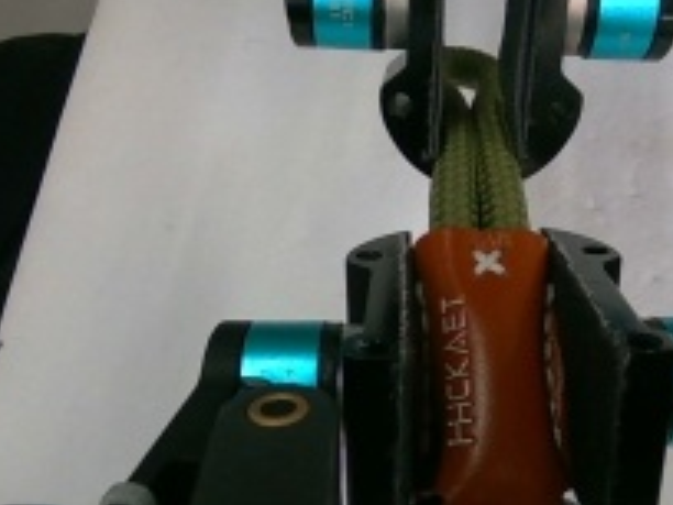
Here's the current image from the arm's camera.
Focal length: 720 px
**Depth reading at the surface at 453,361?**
8.2cm.

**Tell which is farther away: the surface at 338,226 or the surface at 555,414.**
The surface at 338,226.

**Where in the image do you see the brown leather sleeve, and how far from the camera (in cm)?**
489,381, 8.2cm

